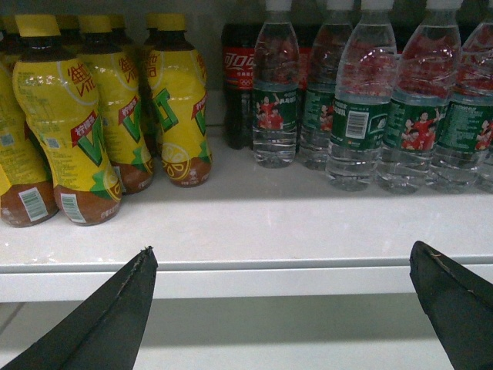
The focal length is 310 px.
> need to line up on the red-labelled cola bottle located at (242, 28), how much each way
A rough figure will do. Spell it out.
twenty-two millimetres left; fifty-one millimetres up
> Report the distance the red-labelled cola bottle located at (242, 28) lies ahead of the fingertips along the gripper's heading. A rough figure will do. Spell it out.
four hundred fourteen millimetres
